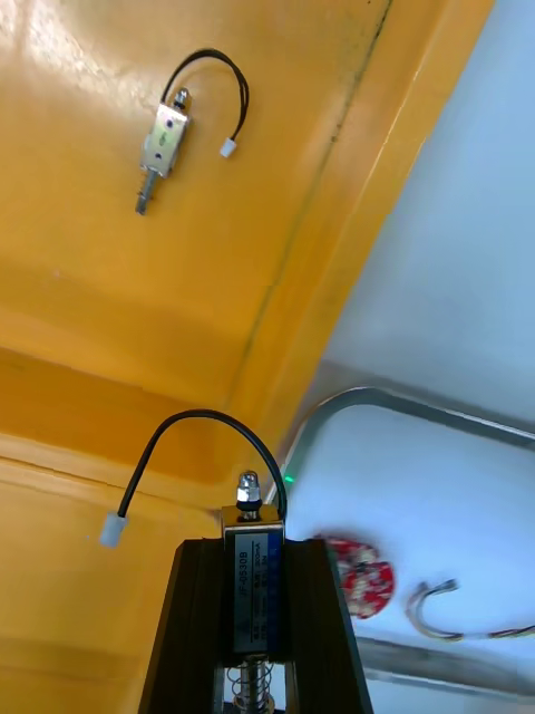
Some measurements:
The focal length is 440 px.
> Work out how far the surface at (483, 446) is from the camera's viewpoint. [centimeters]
30.5 cm
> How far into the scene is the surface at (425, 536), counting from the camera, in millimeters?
337 mm
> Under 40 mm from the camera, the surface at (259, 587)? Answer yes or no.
no
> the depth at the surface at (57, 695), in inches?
15.1 in
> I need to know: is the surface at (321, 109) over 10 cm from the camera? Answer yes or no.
yes
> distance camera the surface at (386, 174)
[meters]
0.168 m
